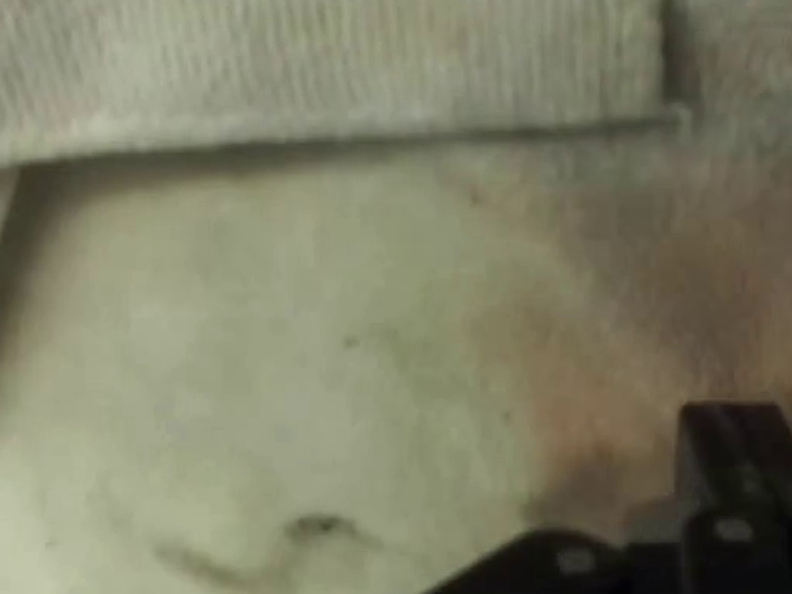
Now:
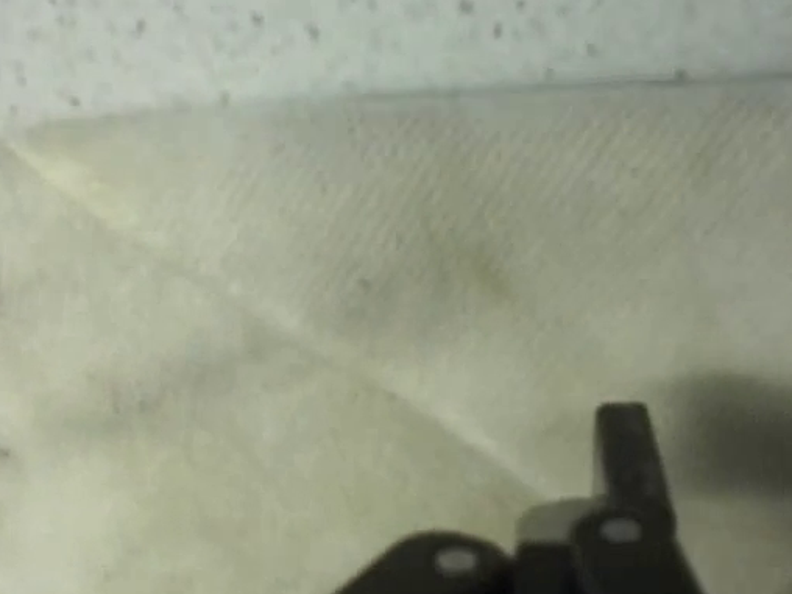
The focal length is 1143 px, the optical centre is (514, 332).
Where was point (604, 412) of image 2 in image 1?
on the gripper
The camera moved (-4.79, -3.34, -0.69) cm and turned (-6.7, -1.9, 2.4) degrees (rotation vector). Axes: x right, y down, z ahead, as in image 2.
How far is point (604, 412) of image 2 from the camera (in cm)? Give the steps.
Same point in image 1: it moves with the camera, so can't triangulate
Depth: about 16.4 cm
